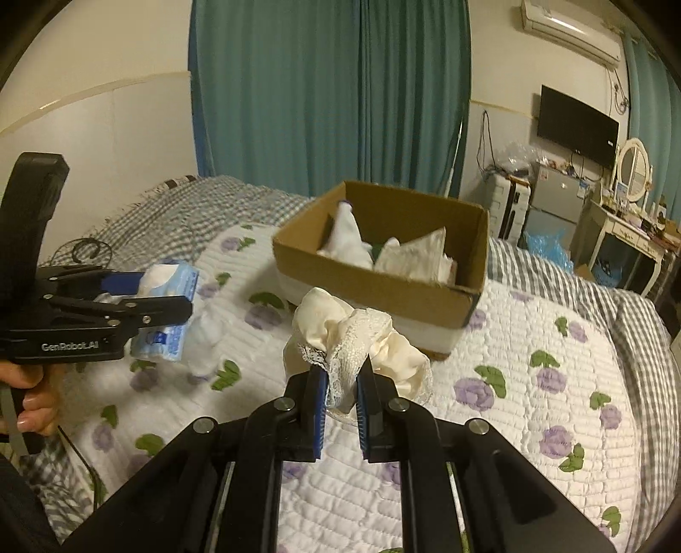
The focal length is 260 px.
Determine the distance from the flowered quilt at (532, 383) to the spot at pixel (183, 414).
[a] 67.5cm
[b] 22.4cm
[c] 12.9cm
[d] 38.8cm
[d]

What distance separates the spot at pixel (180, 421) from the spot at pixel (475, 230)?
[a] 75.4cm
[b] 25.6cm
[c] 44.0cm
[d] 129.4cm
[c]

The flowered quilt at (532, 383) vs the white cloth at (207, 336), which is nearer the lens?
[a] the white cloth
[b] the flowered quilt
[a]

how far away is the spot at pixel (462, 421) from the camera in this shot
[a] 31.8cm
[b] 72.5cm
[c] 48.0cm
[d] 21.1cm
[d]

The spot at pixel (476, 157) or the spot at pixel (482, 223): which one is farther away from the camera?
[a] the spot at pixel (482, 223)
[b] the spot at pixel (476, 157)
[b]

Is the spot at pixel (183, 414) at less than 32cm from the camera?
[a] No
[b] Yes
[b]

